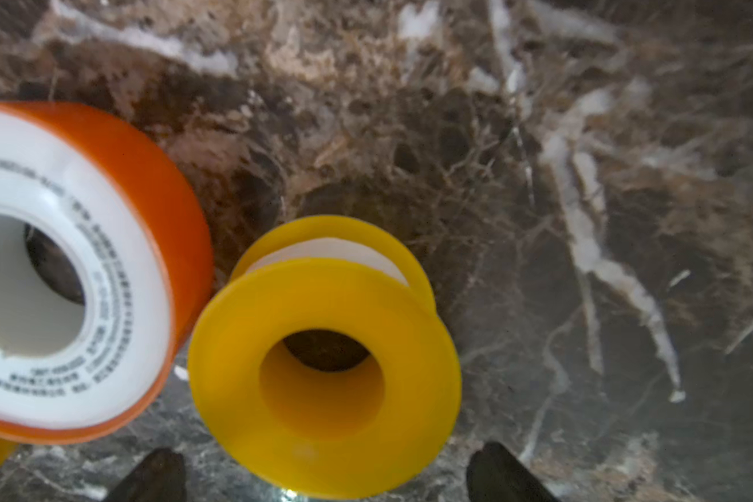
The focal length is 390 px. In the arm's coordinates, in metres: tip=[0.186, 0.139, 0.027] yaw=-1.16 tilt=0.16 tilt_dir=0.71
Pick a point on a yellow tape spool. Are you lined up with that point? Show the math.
Yellow tape spool: at (322, 447)
Spot straight below the gripper: (328, 465)
Error right in the picture ≈ -0.001 m
Error up in the picture ≈ 0.010 m
Picture right, in the arm's axes = (cos(yaw), sin(yaw)) = (cos(-1.16), sin(-1.16)) = (0.399, -0.917)
Picture up, in the arm's axes = (-sin(yaw), cos(yaw)) = (0.917, 0.399)
Move = error right × picture right + error up × picture up = -0.001 × (0.399, -0.917) + 0.010 × (0.917, 0.399) = (0.009, 0.005) m
New position = tip + move = (0.186, 0.139) + (0.009, 0.005) = (0.195, 0.144) m
Length of the move = √(0.009² + 0.005²) = 0.010 m
Lined up (within 0.02 m)? 0.010 < 0.02, so yes
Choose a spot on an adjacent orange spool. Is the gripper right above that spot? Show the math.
Adjacent orange spool: at (123, 261)
Spot straight below the gripper: (328, 465)
Error right in the picture ≈ -0.041 m
Error up in the picture ≈ 0.051 m
Picture right, in the arm's axes = (cos(yaw), sin(yaw)) = (cos(-1.16), sin(-1.16)) = (0.399, -0.917)
Picture up, in the arm's axes = (-sin(yaw), cos(yaw)) = (0.917, 0.399)
Move = error right × picture right + error up × picture up = -0.041 × (0.399, -0.917) + 0.051 × (0.917, 0.399) = (0.030, 0.058) m
New position = tip + move = (0.186, 0.139) + (0.030, 0.058) = (0.216, 0.197) m
Length of the move = √(0.030² + 0.058²) = 0.065 m
Lined up (within 0.02 m)? 0.065 ≥ 0.02, so no
